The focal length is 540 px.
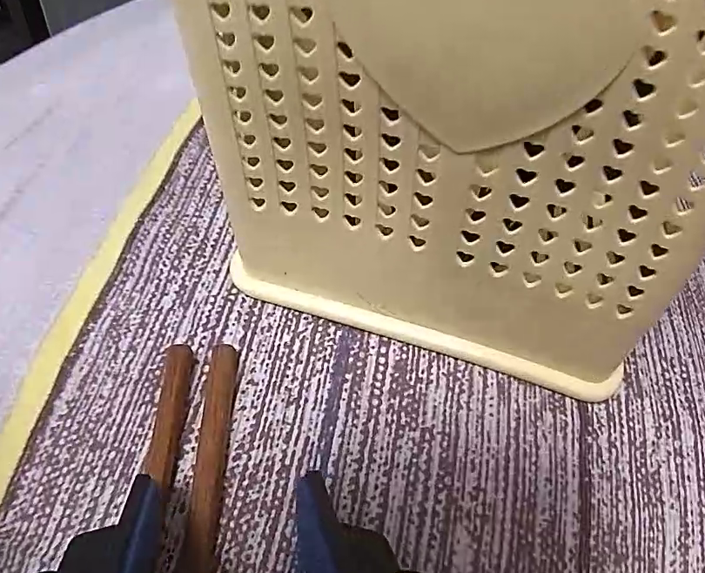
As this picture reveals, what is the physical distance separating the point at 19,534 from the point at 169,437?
0.051 m

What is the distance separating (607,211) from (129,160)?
193 millimetres

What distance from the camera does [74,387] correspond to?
0.468 feet

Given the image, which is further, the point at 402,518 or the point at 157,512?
the point at 402,518

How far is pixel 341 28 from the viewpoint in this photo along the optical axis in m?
0.094

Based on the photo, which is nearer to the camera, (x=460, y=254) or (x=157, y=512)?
(x=157, y=512)

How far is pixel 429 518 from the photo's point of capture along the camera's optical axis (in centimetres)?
12.5

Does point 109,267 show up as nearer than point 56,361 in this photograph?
No

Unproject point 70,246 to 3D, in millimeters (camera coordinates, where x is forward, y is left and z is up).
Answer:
(182, 105, 17)

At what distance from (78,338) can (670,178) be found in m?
0.169

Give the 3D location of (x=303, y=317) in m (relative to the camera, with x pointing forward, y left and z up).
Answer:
(0.165, 0.015, -0.010)

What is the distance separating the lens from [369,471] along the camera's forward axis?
0.132 metres

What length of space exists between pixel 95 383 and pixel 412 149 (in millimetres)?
112

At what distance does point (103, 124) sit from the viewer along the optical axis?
0.788ft

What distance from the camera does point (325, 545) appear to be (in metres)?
0.089

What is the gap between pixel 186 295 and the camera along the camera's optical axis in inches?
6.59

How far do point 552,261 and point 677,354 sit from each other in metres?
0.085

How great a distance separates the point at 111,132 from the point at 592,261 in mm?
217

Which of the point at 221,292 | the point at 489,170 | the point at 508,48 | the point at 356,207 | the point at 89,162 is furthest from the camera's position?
the point at 89,162

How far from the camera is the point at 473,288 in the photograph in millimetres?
138

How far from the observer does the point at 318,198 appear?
0.439 ft

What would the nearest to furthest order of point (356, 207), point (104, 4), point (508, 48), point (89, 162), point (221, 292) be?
point (508, 48) → point (356, 207) → point (221, 292) → point (89, 162) → point (104, 4)

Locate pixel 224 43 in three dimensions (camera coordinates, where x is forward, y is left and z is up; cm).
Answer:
(10.5, 2.5, 5.3)
